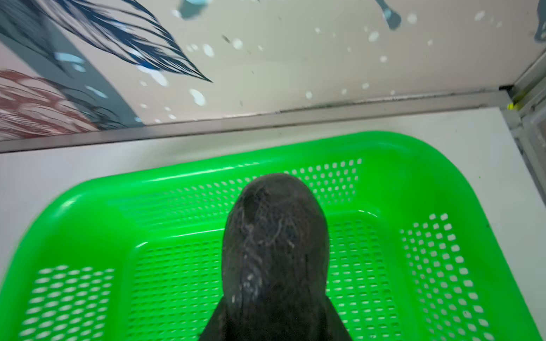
<question>What's the depth to the dark eggplant @ [275, 249]? Roughly is fine. Answer in a sentence.</question>
<answer>Relative to the camera, the dark eggplant @ [275, 249] sits at a depth of 72 millimetres.</answer>
<question>how far is the dark eggplant @ [275, 249] from the spot at [430, 95] in real life
Roughly is fine. Answer in a sentence.</question>
<answer>The estimated distance from the dark eggplant @ [275, 249] to the spot at [430, 95] is 377 millimetres.</answer>
<question>What depth would a depth sensor at the camera report for the spot at [430, 95]? Roughly is fine. Answer in a sentence.</question>
<answer>From the lens, the spot at [430, 95] is about 345 millimetres away.</answer>
<question>Estimate, in the real 3D scene, the distance from the spot at [476, 333] to the spot at [215, 134]. Roughly is fine. Answer in a sentence.</question>
<answer>A straight line from the spot at [476, 333] to the spot at [215, 134] would be 335 millimetres long.</answer>
<question>What's the distance between the spot at [154, 266] and the spot at [308, 249]? Roughly is fine. Answer in a sentence.</question>
<answer>The segment joining the spot at [154, 266] and the spot at [308, 249] has a length of 264 millimetres.</answer>
<question>Tell me the distance between the camera and the spot at [221, 181]. Roughly is fine. Answer in a sentence.</question>
<answer>The spot at [221, 181] appears at a camera distance of 218 millimetres.</answer>
<question>Please tell me whether the spot at [215, 134] or the spot at [476, 333] is farther from the camera. Answer in a sentence.</question>
<answer>Of the spot at [215, 134] and the spot at [476, 333], the more remote from the camera is the spot at [215, 134].</answer>
<question>Measure the spot at [221, 181] to the spot at [73, 133], straight line. Roughly is fine. Answer in a sentence.</question>
<answer>The spot at [221, 181] and the spot at [73, 133] are 377 millimetres apart.</answer>
